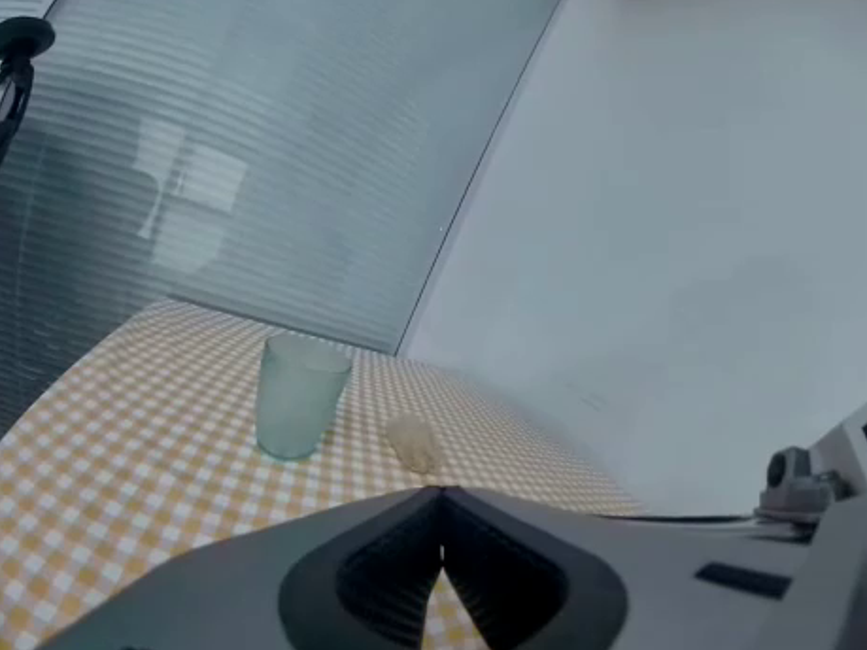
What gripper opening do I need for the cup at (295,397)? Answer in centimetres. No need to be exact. about 7 cm
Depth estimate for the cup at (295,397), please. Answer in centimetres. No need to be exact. about 21 cm
